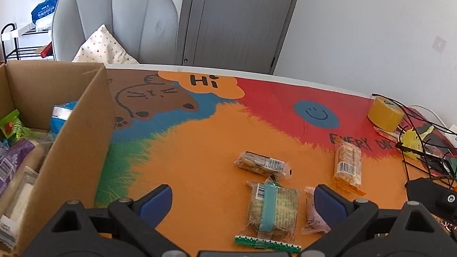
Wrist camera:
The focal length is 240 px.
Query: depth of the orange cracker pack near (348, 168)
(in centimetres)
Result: That's 29.1 cm.
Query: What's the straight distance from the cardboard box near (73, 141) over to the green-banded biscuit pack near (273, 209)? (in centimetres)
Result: My estimate is 18.5 cm.
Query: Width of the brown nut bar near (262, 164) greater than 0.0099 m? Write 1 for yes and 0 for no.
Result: 1
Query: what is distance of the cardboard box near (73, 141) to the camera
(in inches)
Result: The depth is 5.5 in.
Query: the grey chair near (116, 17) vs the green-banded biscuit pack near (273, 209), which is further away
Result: It would be the grey chair.
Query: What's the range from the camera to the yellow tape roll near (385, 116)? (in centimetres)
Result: About 44.8 cm from the camera.
